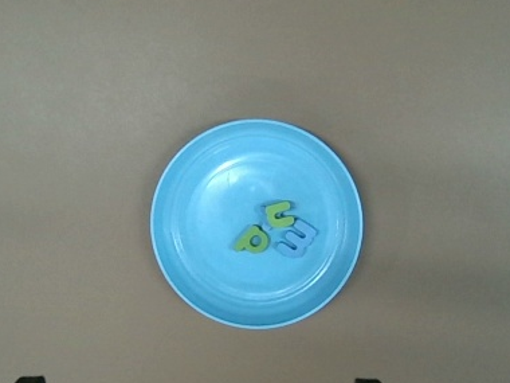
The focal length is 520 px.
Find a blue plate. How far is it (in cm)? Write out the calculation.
Pixel: (257, 213)
Endpoints: (150, 224), (361, 224)
Size in pixels = 361 - 150 = 211 px
True size ≈ 19.9 cm
Distance = focal length · true size / size in pixels = 520 · 19.9 / 211 = 49.0 cm
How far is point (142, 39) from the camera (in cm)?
50.0
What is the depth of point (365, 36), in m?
0.483
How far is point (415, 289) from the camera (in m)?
0.511
